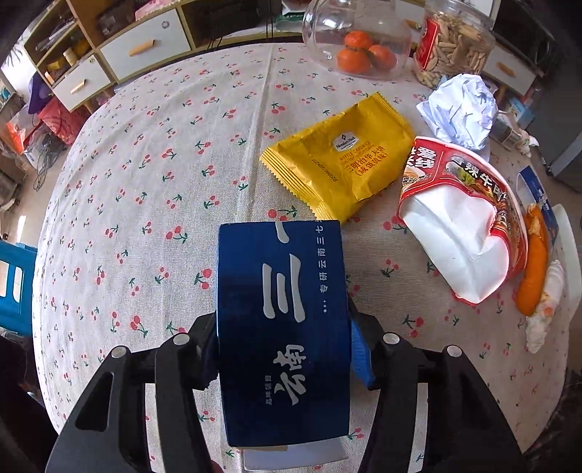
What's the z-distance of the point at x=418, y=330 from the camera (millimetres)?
I'd say 122 mm.
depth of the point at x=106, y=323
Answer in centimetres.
Maybe 13.4 cm.
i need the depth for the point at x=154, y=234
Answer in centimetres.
Its depth is about 15.4 cm.
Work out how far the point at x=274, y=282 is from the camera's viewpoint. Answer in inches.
3.6 in from the camera.
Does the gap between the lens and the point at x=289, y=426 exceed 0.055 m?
Yes
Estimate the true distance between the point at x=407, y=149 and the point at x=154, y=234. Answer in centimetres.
Roughly 21.4 cm.
